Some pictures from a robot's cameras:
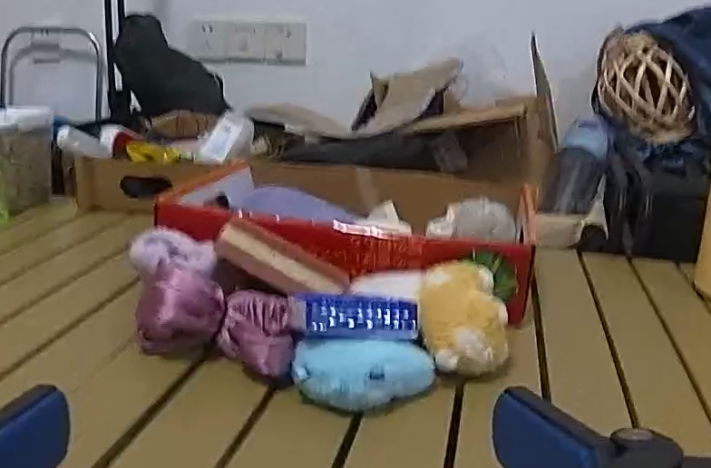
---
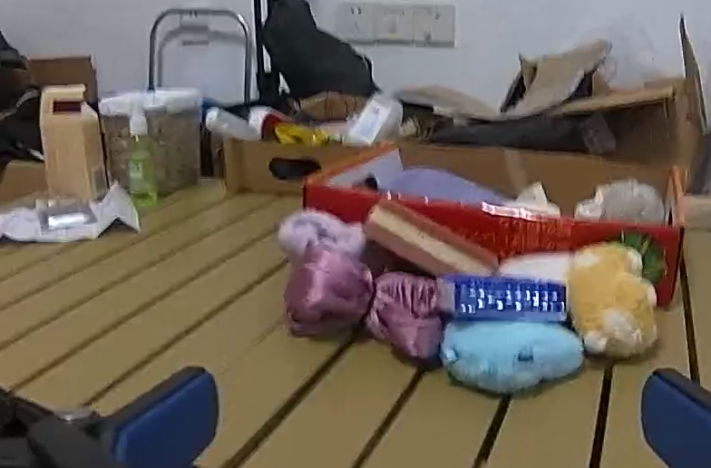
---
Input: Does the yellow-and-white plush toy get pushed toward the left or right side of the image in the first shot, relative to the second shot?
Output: left
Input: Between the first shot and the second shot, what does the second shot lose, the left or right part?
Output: right
